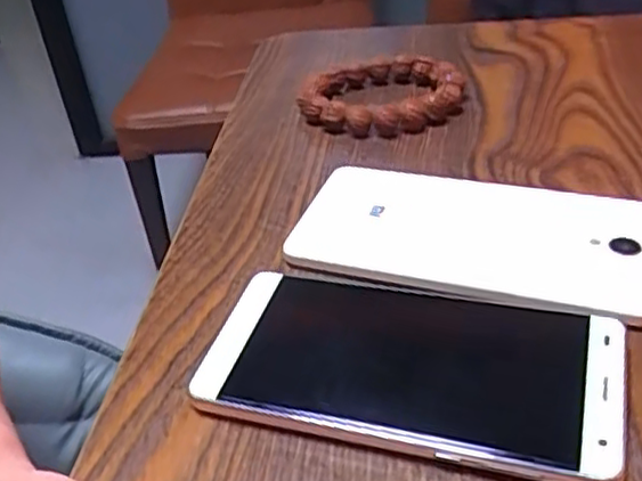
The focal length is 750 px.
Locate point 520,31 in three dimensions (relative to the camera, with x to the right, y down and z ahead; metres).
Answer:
(0.135, -0.142, 0.515)

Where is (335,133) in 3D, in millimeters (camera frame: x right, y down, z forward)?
(8, -60, 422)

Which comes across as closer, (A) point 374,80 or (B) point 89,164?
(A) point 374,80

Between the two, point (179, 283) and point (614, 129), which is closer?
point (179, 283)

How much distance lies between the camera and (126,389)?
0.28 meters

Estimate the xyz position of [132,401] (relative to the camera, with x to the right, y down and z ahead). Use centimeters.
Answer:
(-6.9, 5.9, 27.3)

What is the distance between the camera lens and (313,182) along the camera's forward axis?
36.7cm

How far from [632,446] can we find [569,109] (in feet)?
0.75

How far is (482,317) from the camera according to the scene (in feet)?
0.94

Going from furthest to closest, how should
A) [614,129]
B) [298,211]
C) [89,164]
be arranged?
1. [89,164]
2. [614,129]
3. [298,211]

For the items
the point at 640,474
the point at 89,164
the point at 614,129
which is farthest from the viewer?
the point at 89,164

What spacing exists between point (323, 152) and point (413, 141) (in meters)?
0.05

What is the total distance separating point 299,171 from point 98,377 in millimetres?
283

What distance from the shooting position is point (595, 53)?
0.49 meters

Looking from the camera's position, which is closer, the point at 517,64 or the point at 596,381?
the point at 596,381

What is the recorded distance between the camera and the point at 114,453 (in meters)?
0.25

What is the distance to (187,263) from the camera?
0.34 meters

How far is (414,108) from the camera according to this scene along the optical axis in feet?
1.35

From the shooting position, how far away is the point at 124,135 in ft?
4.00

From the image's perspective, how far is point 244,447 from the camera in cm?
25.2

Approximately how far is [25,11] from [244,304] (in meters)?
2.43

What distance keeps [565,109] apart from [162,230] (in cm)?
93.0

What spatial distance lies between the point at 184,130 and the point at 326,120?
82.4 centimetres
